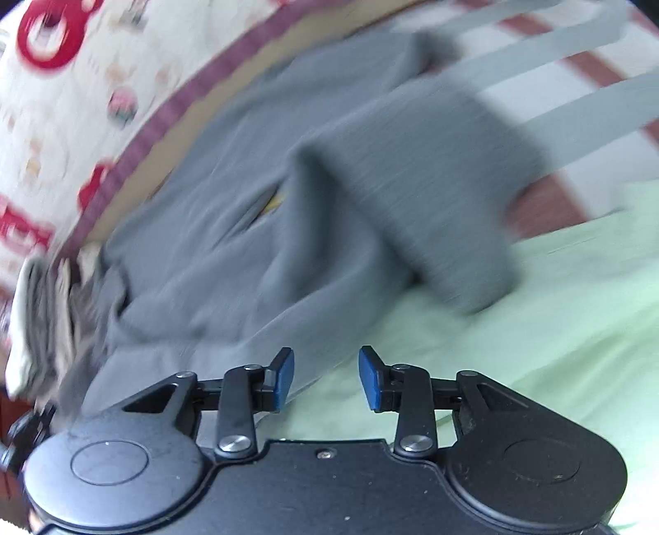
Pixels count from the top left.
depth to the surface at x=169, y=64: 37.3 cm
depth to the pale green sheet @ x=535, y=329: 18.0 cm
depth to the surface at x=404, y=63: 32.5 cm
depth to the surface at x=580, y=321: 16.1 cm
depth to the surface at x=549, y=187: 20.2 cm
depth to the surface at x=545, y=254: 19.4 cm
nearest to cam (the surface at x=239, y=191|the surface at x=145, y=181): the surface at x=239, y=191
